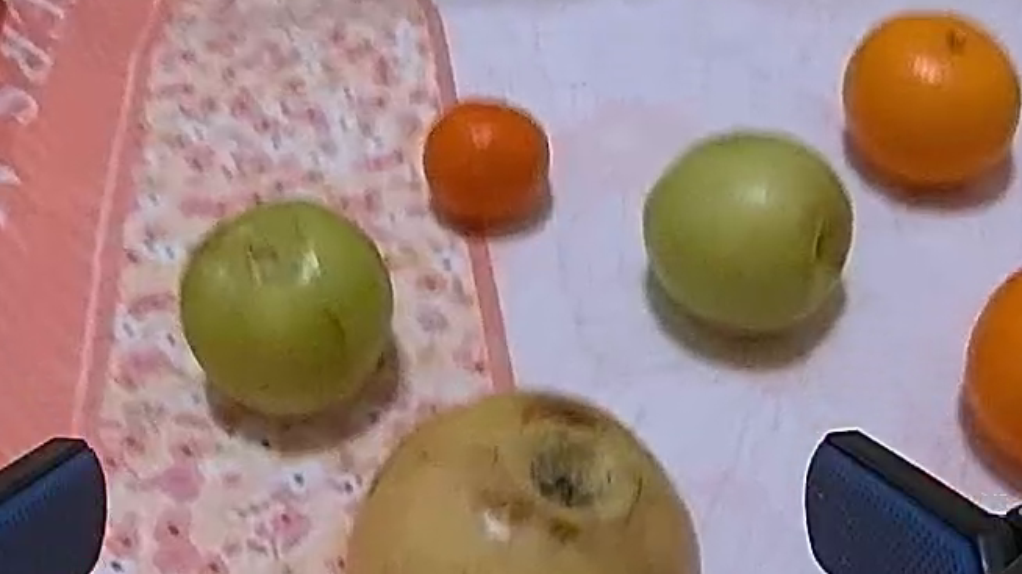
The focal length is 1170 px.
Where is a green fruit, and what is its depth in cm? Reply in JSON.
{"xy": [286, 297], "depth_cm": 27.0}
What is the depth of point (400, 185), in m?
0.365
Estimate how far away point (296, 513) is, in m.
0.271
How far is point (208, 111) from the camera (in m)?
0.398
